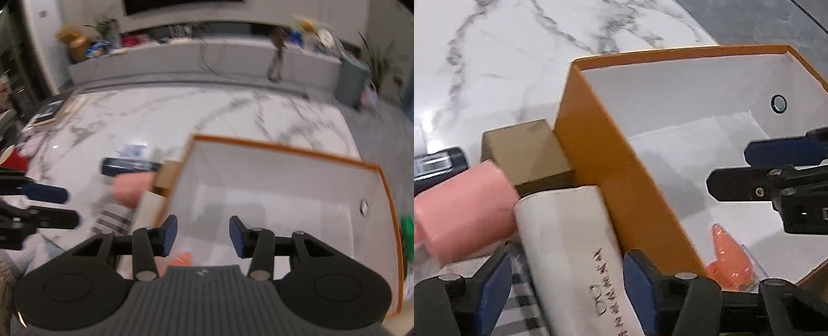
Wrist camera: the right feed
Q1. For this image, is the camera closer to the spot at column 477, row 320 or not, when compared with the pink bottle near column 461, row 219? Reply YES or NO.
A1. YES

Q2. The spot at column 797, row 334 vs the brown cube near column 527, row 153: is the first one farther from the camera? Reply YES or NO.
A2. NO

Q3. I need to know which is nearer the camera, the spot at column 762, row 231 or the spot at column 526, row 262.
A3. the spot at column 526, row 262

Q4. What is the depth value of the orange box near column 621, row 175? Answer in cm.
A4. 27.8 cm

Q5. Depth to the striped cloth near column 521, row 323, please. Answer in cm.
A5. 24.5 cm

Q6. How much distance separates the camera from the spot at column 762, row 21? Answer in cm.
A6. 182.5 cm

Q7. i need the depth for the spot at column 720, row 317
Answer in cm.
A7. 8.3 cm

Q8. How far away from the viewer does the spot at column 718, row 188 sit? Answer in cm.
A8. 22.8 cm

